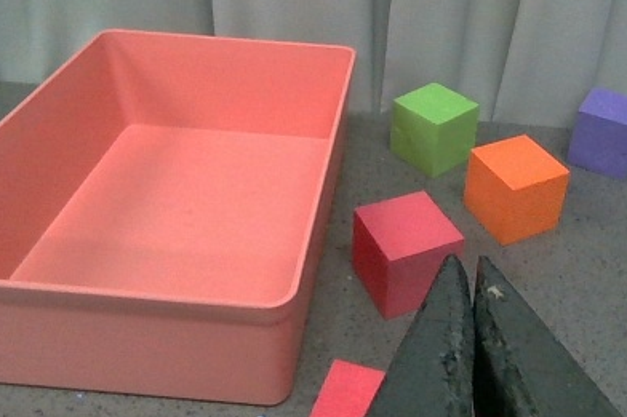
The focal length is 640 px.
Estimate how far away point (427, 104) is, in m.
0.608
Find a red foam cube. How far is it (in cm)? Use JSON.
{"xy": [347, 392], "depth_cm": 33.6}
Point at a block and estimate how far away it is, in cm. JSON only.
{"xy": [515, 186], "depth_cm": 50.3}
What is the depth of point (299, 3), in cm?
64.5
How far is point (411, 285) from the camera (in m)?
0.445
